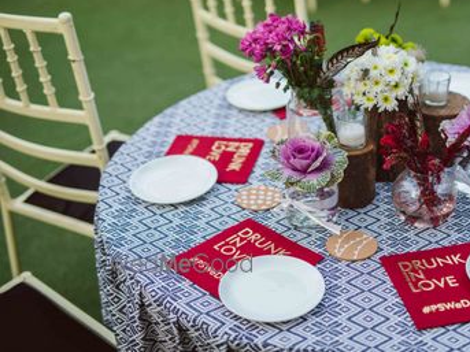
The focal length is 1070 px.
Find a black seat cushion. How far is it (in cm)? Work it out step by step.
Location: (73, 181)
Edges: (50, 210), (122, 143)
Apparent size = sqrt((122 - 50)**2 + (210 - 143)**2) = 98 px
True size ~ 24.7 cm
Distance = focal length * true size / apparent size = 1070 * 24.7 / 98 = 269.7 cm
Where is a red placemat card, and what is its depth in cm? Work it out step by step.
Location: (236, 252)
Edges: (174, 267), (318, 254)
Apparent size = sqrt((318 - 174)**2 + (267 - 254)**2) = 145 px
True size ~ 26.8 cm
Distance = focal length * true size / apparent size = 1070 * 26.8 / 145 = 197.8 cm
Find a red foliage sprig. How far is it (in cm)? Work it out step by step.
Location: (419, 151)
Edges: (398, 114), (439, 202)
Apparent size = sqrt((439 - 398)**2 + (202 - 114)**2) = 97 px
True size ~ 17.5 cm
Distance = focal length * true size / apparent size = 1070 * 17.5 / 97 = 193.0 cm
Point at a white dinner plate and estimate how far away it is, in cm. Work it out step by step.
Location: (273, 289)
Edges: (219, 293), (324, 284)
Apparent size = sqrt((324 - 219)**2 + (293 - 284)**2) = 105 px
True size ~ 18.3 cm
Distance = focal length * true size / apparent size = 1070 * 18.3 / 105 = 186.5 cm
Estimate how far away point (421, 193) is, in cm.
198.9
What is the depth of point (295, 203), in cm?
201.9
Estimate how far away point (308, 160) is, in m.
1.908
